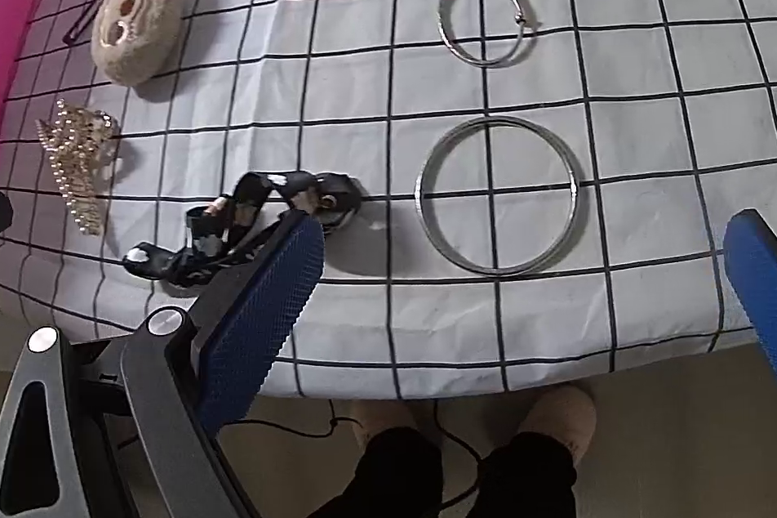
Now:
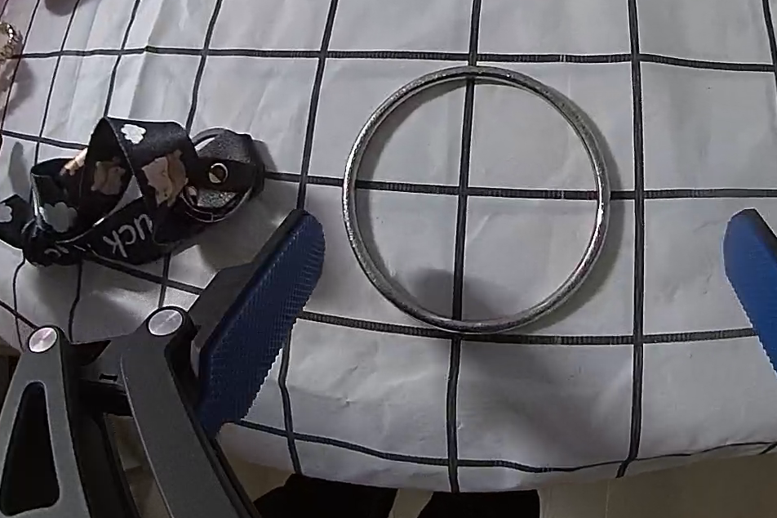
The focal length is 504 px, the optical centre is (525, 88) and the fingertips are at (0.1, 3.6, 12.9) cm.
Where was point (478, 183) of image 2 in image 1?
[500, 186]
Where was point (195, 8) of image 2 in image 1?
[286, 93]
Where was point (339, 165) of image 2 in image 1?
[411, 186]
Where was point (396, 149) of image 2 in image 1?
[446, 172]
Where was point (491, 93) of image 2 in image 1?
[500, 131]
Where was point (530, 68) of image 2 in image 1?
[522, 113]
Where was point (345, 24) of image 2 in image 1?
[400, 97]
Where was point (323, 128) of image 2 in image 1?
[397, 165]
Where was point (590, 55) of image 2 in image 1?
[558, 101]
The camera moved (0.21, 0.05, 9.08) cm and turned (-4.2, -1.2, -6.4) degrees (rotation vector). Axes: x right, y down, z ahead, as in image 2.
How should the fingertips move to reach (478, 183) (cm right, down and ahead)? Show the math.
Match in image 1: (500, 186)
Lens distortion: small
With the camera's turn undone = (500, 186) rotated by (4.2, 1.2, 6.4) degrees = (502, 145)
Parallax in y = 145 - 183 = -38 px
Pixels from centre = 145 - 88 = 57 px
Depth = (focal length * move down - pixels from centre * move ahead) / parallax = (504 * 0.05 - 57 * 9.08) / (-38) = (25.2 - 517.56) / (-38) = -492.36 / (-38) = 13.0 cm
Right of the camera = (x - centre x) * depth / focal length = (478 - 525) * 13.0 / 504 = -1.2 cm
Down from the camera = (y - centre y) * depth / focal length = (183 - 88) * 13.0 / 504 = 2.5 cm
Offset = (right, down, depth) - fingertips = (-1.2, 2.5, 13.0) - (0.1, 3.6, 12.9) = (-1.3, -1.1, 0.1) cm
Would closing now pinch that exact spot? maybe
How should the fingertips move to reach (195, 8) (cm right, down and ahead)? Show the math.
Match in image 1: (286, 93)
Lens distortion: too large to triangulate
Estimated depth: about 15.3 cm
Right of the camera: about -12.0 cm
Down from the camera: about -2.9 cm
Offset = (right, down, depth) - fingertips = (-12.0, -2.9, 15.3) - (0.1, 3.6, 12.9) = (-12.1, -6.5, 2.4) cm
Would closing now pinch that exact spot? no
